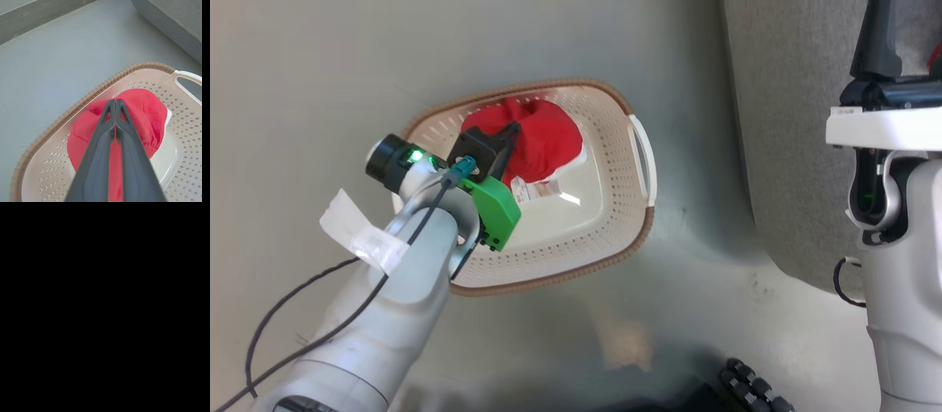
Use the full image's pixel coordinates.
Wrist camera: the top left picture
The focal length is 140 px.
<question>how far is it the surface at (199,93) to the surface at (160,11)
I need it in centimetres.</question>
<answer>Roughly 24.2 cm</answer>
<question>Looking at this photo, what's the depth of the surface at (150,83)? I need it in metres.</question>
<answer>Roughly 0.219 m</answer>
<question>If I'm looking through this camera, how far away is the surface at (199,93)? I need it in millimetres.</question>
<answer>Roughly 364 mm</answer>
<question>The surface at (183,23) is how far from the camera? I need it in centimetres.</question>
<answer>Roughly 27.9 cm</answer>
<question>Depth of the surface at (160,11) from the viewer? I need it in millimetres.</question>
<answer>Roughly 302 mm</answer>
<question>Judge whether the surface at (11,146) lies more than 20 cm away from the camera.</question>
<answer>Yes</answer>
